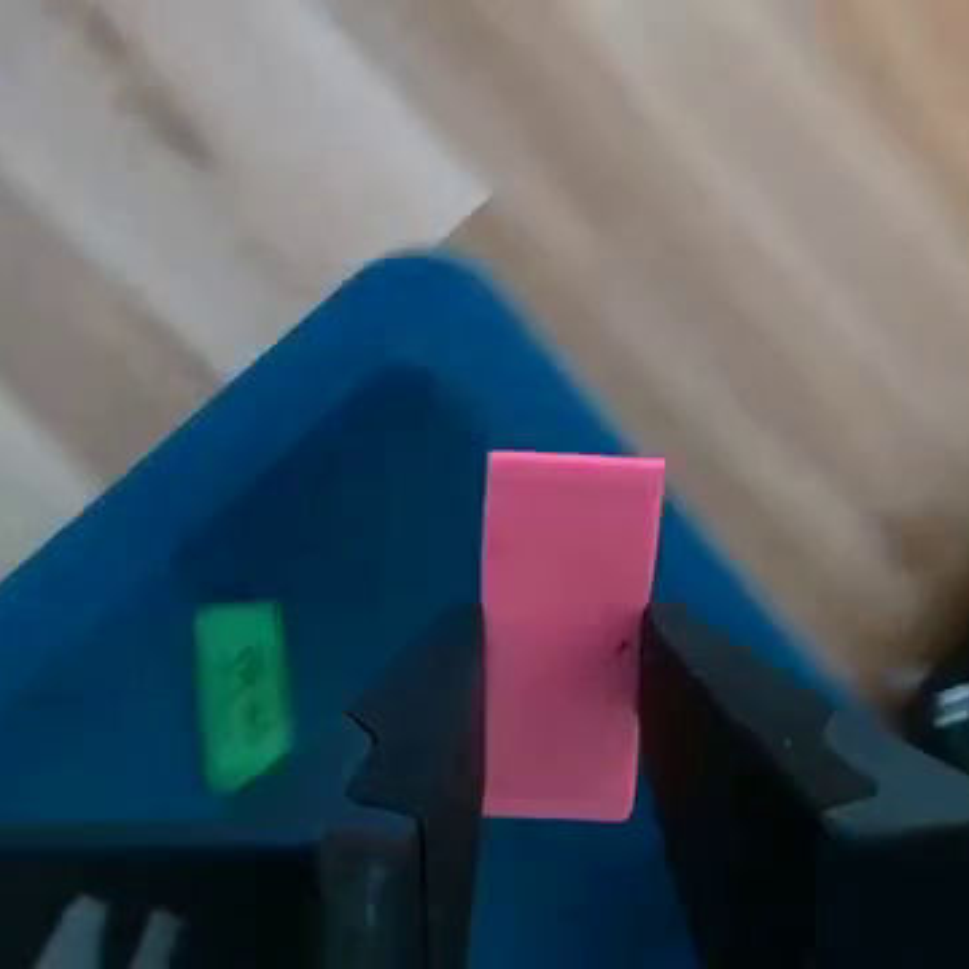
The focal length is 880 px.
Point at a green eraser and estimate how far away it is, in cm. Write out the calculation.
Position in the image: (240, 687)
Opposite edges: (201, 700), (286, 692)
Apparent span = sqrt((286 - 201)^2 + (700 - 692)^2) = 85 px
Physical span ≈ 2.2 cm
Depth = focal length * physical span / apparent span = 880 * 2.2 / 85 = 22.8 cm
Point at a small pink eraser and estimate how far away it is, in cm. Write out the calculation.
Position in the image: (569, 501)
Opposite edges: (486, 633), (637, 640)
Apparent span = sqrt((637 - 486)^2 + (640 - 633)^2) = 151 px
Physical span ≈ 1.7 cm
Depth = focal length * physical span / apparent span = 880 * 1.7 / 151 = 9.9 cm
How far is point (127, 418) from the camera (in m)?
0.231
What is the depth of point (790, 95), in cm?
25.4
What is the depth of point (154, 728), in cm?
23.1
